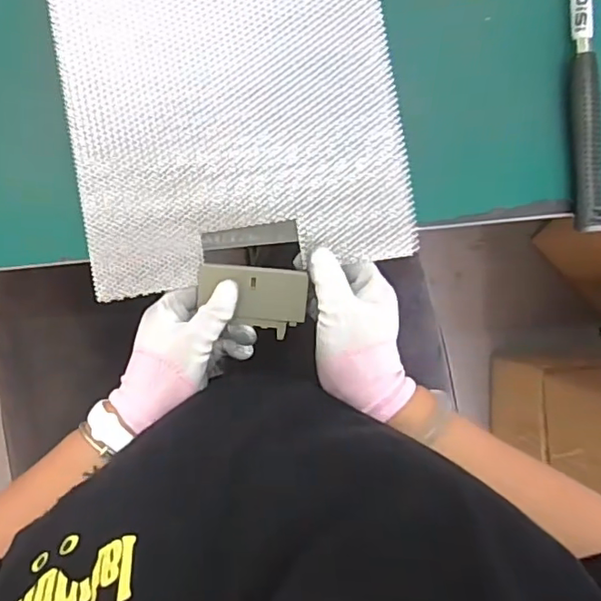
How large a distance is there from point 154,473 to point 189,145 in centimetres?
24.8

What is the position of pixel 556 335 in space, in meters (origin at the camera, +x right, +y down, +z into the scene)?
(0.526, 0.070, 1.325)

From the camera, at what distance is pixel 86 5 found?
15.86 inches

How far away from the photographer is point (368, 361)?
420 millimetres

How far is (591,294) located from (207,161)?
1.034 meters

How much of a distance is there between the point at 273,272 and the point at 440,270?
2.743ft

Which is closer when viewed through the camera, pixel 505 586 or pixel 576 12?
pixel 505 586

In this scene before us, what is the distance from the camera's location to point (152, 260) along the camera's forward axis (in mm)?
433

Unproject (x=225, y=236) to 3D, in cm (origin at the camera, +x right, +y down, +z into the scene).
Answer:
(-6.3, -5.2, 44.3)

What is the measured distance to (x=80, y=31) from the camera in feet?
1.316

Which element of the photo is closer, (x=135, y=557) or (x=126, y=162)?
(x=135, y=557)

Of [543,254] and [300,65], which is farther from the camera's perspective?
[543,254]

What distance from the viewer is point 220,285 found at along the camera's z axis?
43.9cm

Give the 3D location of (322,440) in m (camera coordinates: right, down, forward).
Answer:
(0.009, 0.080, 0.337)

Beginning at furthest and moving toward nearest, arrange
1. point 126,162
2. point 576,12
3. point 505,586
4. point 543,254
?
point 543,254 → point 576,12 → point 126,162 → point 505,586

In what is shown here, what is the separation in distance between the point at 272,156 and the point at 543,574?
0.314 meters

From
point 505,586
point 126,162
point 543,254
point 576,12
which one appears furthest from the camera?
point 543,254

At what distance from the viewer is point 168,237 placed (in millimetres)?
434

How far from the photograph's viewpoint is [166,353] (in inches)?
16.29

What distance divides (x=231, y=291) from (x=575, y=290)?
1.024 m

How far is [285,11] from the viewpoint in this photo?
0.439 metres

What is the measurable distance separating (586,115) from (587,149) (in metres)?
0.025

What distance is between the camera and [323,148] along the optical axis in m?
0.446
